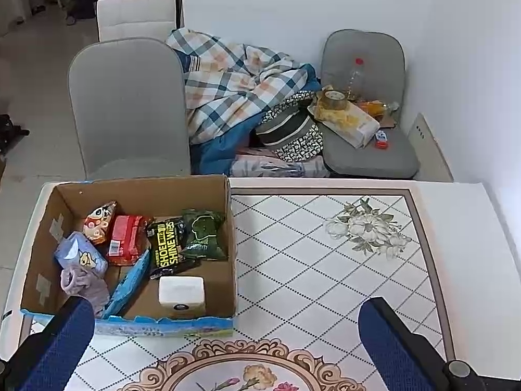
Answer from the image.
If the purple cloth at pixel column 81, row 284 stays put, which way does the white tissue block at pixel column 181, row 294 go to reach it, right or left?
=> Left
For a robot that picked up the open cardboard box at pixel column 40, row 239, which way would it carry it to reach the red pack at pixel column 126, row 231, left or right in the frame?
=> Right
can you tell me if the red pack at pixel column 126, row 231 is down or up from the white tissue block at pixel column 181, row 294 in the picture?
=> Up
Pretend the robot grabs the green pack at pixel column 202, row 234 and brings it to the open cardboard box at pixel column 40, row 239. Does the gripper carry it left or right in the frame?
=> Left
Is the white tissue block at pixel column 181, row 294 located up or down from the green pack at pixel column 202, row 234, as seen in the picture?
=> Down
